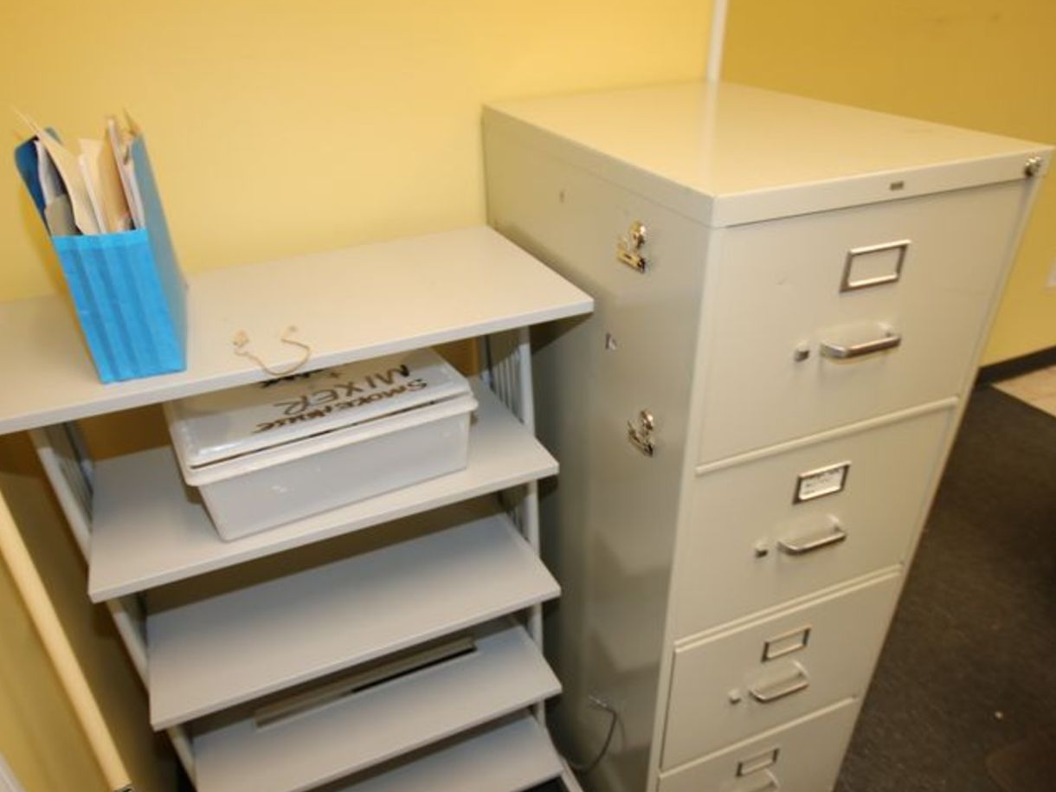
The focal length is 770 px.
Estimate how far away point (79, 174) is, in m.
0.78
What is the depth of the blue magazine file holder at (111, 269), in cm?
82.9
